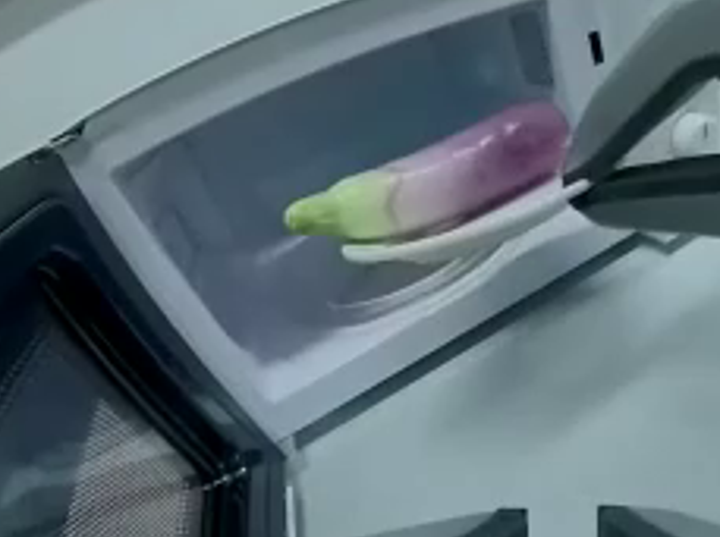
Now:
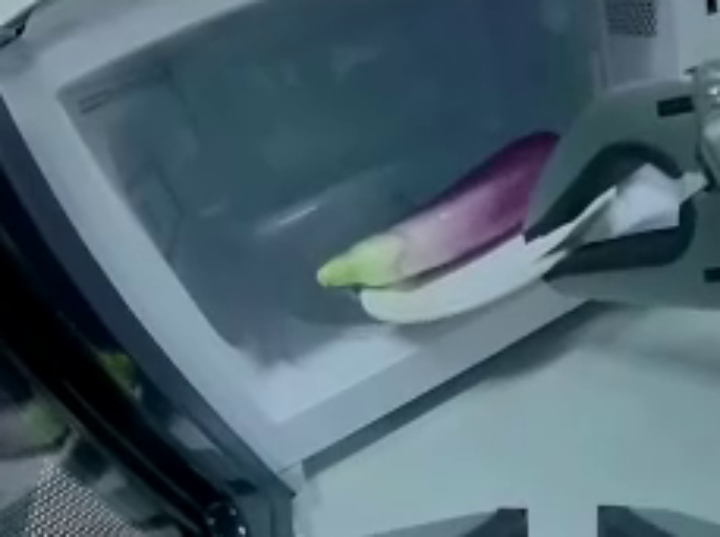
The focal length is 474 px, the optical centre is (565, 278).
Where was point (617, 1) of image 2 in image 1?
[527, 60]
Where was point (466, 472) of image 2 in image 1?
[418, 437]
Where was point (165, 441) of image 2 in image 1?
[199, 414]
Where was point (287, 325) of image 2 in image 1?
[284, 329]
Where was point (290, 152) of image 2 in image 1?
[283, 191]
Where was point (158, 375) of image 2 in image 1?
[189, 365]
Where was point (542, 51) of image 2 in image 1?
[482, 97]
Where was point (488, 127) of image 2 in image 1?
hidden
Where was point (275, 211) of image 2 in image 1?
[272, 241]
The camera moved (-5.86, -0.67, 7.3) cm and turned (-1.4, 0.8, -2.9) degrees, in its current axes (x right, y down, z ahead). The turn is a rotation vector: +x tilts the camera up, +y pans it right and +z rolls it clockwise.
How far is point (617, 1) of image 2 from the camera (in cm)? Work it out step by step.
Match in image 1: (527, 60)
Lens distortion: too large to triangulate
Depth ~ 27.6 cm
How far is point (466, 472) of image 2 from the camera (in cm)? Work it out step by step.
Match in image 1: (418, 437)
Lens distortion: too large to triangulate
Depth ~ 24.2 cm
